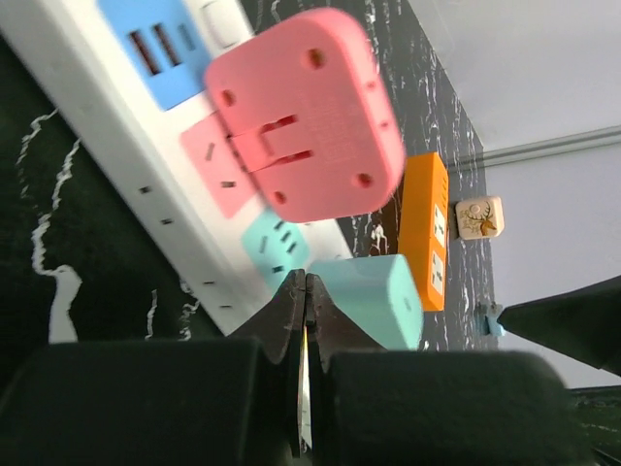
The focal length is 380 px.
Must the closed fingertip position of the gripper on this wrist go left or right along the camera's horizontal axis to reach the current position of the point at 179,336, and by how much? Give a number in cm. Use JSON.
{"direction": "left", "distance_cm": 5.1}

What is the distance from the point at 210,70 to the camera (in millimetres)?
123

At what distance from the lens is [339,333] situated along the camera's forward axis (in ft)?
0.285

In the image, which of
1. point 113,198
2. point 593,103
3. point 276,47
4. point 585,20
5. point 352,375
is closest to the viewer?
point 352,375

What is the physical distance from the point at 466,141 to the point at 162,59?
66.6 cm

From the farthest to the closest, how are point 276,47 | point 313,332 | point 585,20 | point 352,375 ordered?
point 585,20 > point 276,47 > point 313,332 > point 352,375

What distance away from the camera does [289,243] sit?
0.167 meters

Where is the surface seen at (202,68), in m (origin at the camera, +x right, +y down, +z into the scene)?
(-0.039, -0.059, 0.133)

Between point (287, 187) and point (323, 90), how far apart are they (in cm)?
4.0

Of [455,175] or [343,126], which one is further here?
[455,175]

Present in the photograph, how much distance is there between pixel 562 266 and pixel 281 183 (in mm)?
817

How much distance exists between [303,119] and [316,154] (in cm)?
1.2

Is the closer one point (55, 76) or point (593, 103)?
point (55, 76)

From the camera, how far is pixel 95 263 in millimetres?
126

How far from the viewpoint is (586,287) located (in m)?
0.217

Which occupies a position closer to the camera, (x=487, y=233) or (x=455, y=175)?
(x=487, y=233)

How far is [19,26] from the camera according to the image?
104 mm

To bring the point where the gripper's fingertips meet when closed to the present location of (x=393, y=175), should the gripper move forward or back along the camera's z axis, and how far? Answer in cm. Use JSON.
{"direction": "back", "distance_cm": 2.7}

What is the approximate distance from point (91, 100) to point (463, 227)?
531 mm

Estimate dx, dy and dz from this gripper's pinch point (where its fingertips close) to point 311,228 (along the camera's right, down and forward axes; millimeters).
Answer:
(2, -23, 33)

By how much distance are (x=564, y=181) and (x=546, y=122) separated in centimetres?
13.6

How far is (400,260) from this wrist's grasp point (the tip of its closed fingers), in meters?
0.042

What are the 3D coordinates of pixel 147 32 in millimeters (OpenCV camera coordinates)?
(-51, -63, 116)

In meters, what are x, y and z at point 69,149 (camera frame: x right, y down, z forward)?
(-0.079, -0.028, 0.123)

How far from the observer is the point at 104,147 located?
0.394ft

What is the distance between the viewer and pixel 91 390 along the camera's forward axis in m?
0.031

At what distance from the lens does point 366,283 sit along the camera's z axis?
153 mm
